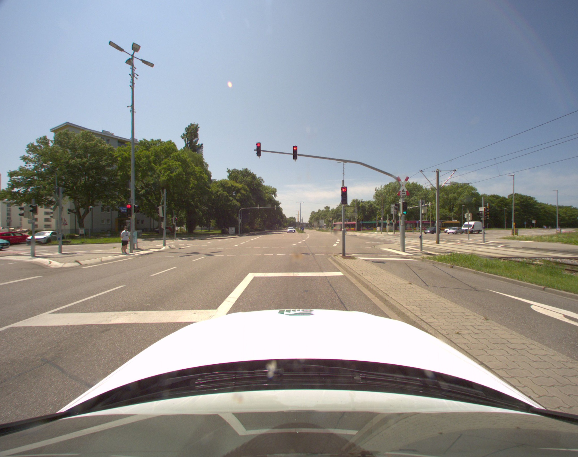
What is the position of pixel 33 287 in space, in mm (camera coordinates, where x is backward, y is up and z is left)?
(-6112, -1673, 7342)

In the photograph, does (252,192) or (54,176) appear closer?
(54,176)

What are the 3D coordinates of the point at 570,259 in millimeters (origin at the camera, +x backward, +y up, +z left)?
(-10772, -1605, -13802)

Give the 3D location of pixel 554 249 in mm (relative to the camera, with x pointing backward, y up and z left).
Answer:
(-15530, -1570, -18740)

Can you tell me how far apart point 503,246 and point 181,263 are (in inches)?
921

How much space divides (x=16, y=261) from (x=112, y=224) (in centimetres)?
4817

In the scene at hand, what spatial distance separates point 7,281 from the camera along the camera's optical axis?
6809mm

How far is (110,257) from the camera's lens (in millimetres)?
11441

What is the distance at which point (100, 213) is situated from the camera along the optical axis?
4956 centimetres

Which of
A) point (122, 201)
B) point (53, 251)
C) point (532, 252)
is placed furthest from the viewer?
point (122, 201)

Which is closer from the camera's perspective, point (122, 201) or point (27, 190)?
point (27, 190)

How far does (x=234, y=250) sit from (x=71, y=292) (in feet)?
30.9

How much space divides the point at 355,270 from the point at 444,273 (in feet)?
10.2

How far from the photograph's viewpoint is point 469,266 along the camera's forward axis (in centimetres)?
784

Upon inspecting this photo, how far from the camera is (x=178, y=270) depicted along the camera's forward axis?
7978mm

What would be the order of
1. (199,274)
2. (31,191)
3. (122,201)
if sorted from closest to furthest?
(199,274)
(31,191)
(122,201)

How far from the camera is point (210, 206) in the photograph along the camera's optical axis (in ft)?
151

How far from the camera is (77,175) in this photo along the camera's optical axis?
32.7 m

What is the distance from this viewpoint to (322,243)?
1965 cm

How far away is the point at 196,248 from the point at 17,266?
27.4 feet

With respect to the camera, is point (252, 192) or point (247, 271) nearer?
point (247, 271)

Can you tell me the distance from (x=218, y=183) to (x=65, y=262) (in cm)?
3771

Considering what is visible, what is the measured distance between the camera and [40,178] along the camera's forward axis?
31461 mm
